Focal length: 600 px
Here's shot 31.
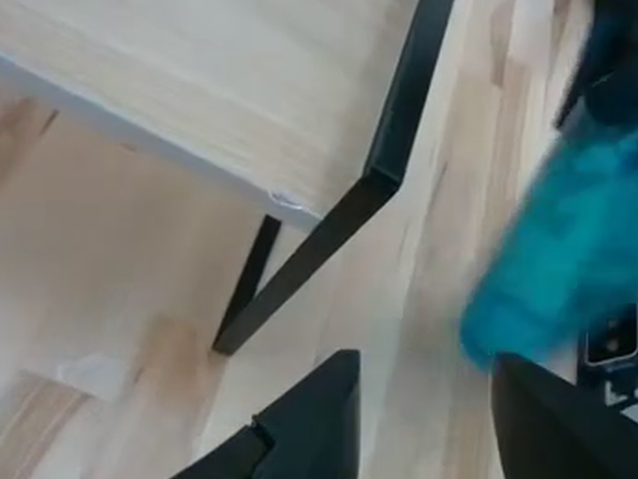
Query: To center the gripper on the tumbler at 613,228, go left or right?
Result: right
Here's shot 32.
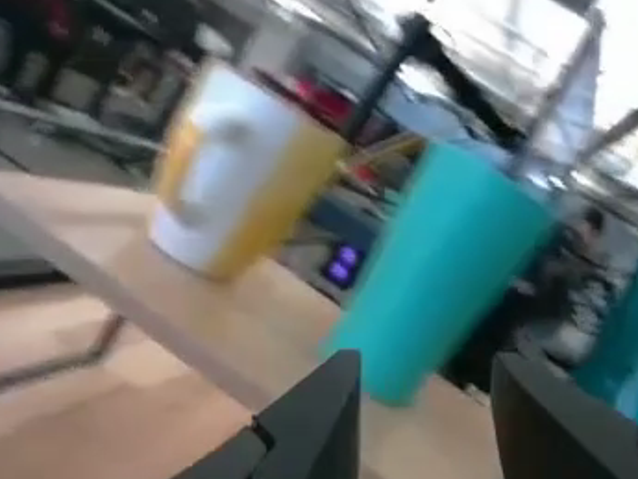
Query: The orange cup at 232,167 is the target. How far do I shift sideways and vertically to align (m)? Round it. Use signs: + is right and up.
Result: -0.08, +0.00
